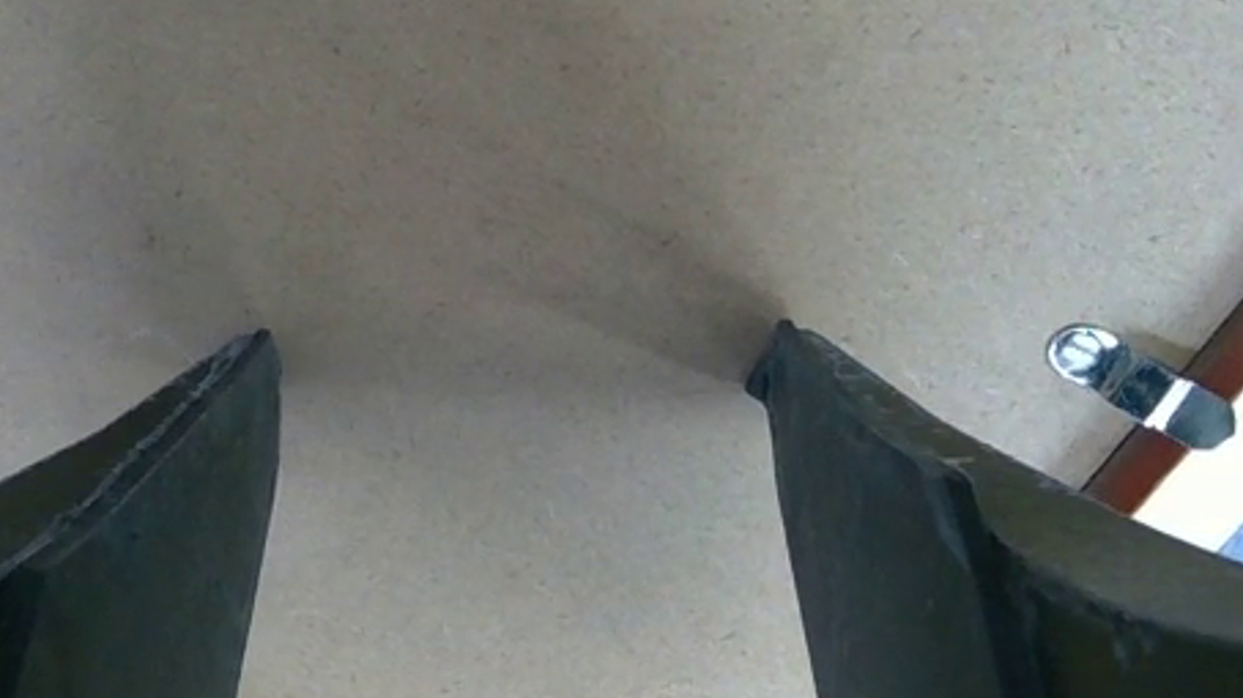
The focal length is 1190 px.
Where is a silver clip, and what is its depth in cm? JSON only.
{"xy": [1091, 359], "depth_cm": 15.1}
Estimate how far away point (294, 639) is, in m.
0.176
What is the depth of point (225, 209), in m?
0.144
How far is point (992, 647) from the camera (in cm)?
8.0
